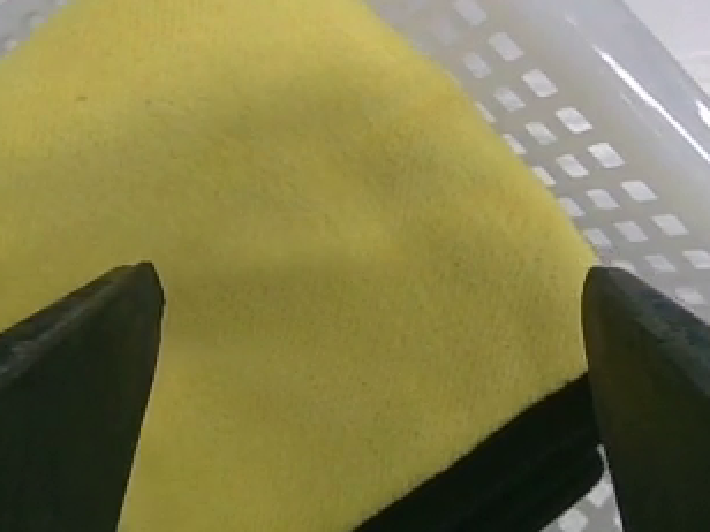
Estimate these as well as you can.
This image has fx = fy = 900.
What's the straight distance from pixel 217,10 over to pixel 303,176, in metres? No need to be exact. Leave out the unit.
0.04
Tell me the distance from the viewpoint to pixel 623,111. I need it in metres. No need to be exact. Leave out the unit.
0.17
In this image, is pixel 167,505 over 0.4 metres away from the camera? Write 1 for yes and 0 for no.
0
Between pixel 167,505 and pixel 503,447, what's the distance, in metres? No need to be exact. Leave out the unit.
0.07
